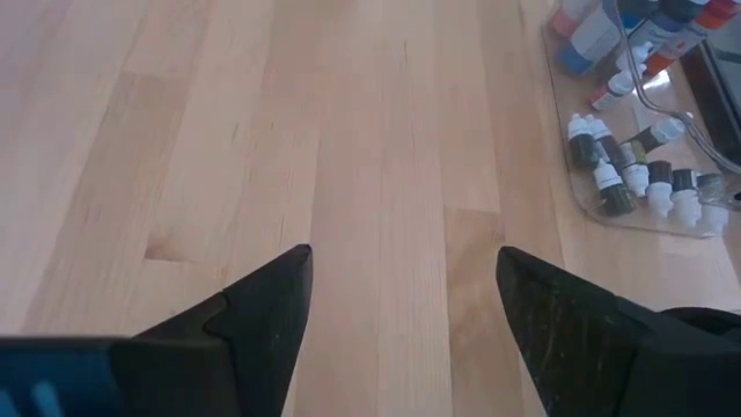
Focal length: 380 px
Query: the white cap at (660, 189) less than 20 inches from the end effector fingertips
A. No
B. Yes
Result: B
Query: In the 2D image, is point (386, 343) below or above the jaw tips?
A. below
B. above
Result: A
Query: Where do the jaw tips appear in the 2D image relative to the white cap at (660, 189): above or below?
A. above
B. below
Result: B
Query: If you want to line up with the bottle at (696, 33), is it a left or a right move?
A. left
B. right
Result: B
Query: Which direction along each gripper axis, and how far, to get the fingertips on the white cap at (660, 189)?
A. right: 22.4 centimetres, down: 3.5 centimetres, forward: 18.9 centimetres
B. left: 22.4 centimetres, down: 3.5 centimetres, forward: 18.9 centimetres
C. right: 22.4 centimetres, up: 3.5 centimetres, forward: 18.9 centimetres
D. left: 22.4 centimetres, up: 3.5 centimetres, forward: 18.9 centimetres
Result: A
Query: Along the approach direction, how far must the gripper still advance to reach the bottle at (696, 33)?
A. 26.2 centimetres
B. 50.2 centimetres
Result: A
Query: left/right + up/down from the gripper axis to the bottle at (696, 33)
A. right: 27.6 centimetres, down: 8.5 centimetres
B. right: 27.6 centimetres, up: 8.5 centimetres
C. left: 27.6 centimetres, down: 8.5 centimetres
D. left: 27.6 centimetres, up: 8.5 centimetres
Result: B
